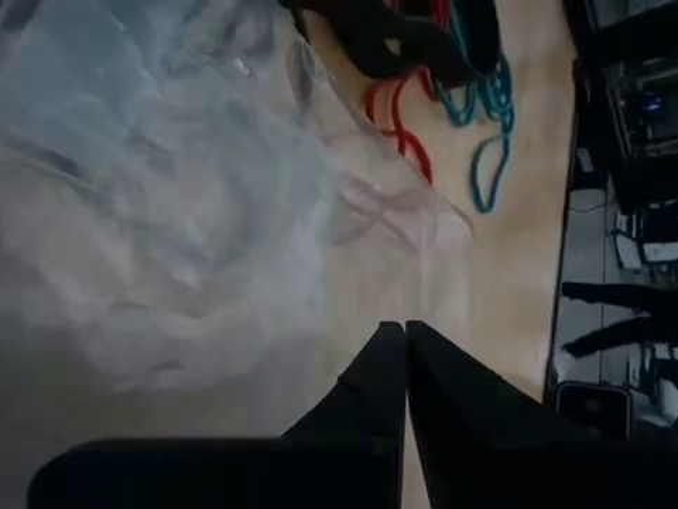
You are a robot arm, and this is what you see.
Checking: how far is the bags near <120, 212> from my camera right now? 0.100 m
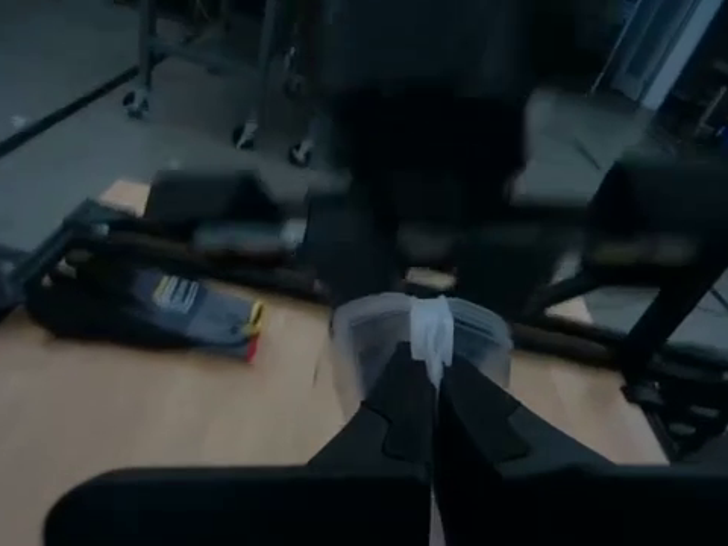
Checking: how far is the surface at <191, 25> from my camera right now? 3.479 m
